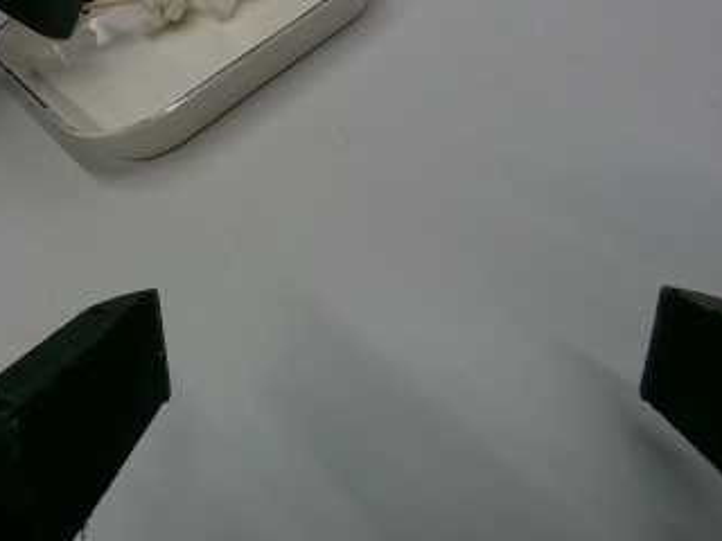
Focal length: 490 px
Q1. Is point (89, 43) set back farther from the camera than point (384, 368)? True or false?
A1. True

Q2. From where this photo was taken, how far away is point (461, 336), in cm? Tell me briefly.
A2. The distance from the camera to point (461, 336) is 12.0cm.

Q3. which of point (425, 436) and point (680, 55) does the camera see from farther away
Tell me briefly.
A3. Comparing how far point (425, 436) and point (680, 55) are from the camera, the farther is point (680, 55).

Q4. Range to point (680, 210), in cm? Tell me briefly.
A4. Point (680, 210) lies at roughly 12.9cm from the camera.

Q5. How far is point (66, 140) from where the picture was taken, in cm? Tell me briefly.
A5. Point (66, 140) is at a depth of 20.3cm.

